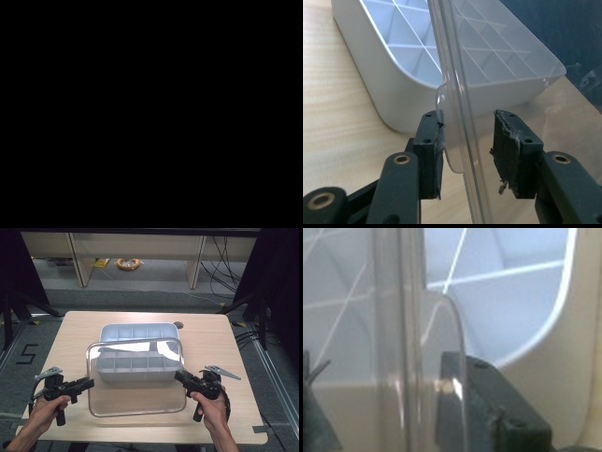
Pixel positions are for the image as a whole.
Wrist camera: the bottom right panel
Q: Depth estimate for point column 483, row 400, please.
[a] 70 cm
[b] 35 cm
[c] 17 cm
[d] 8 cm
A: [d]
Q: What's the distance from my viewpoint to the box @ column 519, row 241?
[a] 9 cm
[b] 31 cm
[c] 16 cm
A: [b]
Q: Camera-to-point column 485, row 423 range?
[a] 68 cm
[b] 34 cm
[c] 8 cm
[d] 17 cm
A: [c]
